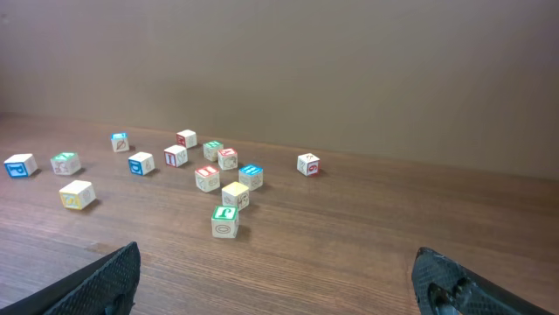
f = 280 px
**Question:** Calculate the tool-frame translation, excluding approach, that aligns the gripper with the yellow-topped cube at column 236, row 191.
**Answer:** 0.062 m left, 0.148 m down.

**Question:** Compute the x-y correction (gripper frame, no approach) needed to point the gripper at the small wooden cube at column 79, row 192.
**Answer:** 0.285 m left, 0.143 m down.

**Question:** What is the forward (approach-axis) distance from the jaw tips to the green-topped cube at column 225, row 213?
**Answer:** About 0.228 m.

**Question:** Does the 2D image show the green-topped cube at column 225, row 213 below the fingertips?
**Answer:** No.

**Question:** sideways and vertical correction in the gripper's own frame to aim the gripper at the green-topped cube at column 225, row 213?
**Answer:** 0.067 m left, 0.147 m down.

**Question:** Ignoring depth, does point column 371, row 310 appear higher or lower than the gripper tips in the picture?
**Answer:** Lower.

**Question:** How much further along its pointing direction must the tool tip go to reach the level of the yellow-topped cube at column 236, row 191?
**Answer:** About 0.286 m.

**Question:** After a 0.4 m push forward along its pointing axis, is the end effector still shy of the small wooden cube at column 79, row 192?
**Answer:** No.

